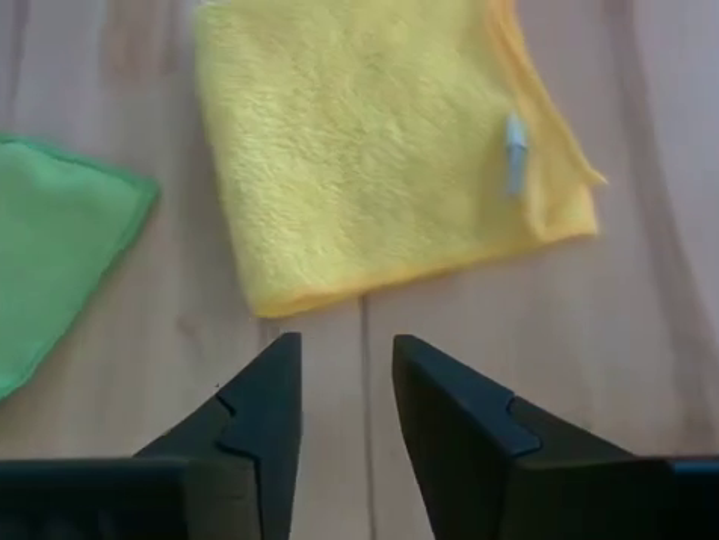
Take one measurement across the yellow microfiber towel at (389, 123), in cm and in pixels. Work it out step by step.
Real size: about 14.5 cm
Edges: (217, 167), (543, 85)
Apparent size = sqrt((543 - 217)^2 + (167 - 85)^2) = 336 px
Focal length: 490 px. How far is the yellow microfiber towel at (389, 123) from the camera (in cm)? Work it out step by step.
Distance from the camera = focal length * real size / apparent size = 490 * 14.5 / 336 = 21.1 cm
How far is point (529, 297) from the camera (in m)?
0.20
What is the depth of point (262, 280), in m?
0.20
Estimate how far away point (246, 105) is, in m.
0.22
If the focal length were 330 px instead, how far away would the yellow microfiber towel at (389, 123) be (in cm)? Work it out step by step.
Distance from the camera = focal length * real size / apparent size = 330 * 14.5 / 336 = 14.2 cm
